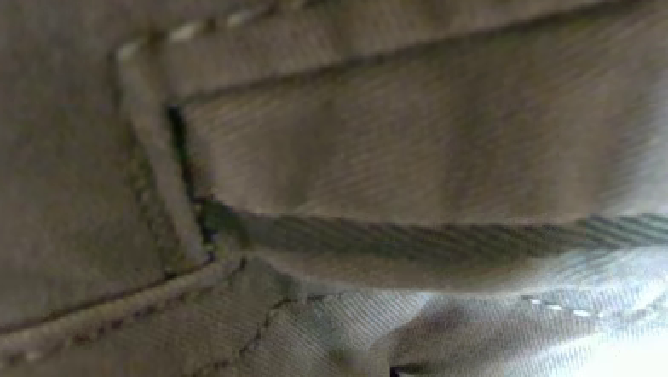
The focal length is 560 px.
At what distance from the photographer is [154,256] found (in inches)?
2.56

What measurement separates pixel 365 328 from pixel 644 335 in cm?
4.9

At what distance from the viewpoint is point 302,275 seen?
0.070 meters

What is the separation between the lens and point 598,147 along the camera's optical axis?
0.062m

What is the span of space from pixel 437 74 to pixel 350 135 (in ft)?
0.038

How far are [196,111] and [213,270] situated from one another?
0.063 ft

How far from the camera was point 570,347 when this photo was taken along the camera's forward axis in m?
0.089

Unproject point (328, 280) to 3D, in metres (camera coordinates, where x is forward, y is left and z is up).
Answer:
(0.070, 0.001, -0.012)

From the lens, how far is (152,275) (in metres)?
0.065

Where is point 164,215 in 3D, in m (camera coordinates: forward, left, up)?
(0.064, 0.020, -0.003)

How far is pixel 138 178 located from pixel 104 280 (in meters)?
0.013

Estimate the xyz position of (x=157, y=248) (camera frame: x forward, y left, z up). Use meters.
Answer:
(0.065, 0.021, -0.007)

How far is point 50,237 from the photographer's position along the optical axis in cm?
6.3

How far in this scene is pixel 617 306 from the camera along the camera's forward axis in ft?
0.284

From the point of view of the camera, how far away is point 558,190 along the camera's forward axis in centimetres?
6.4

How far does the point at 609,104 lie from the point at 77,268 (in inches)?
2.46

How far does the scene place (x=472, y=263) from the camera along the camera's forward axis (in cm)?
7.0

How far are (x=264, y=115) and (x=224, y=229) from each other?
0.051ft
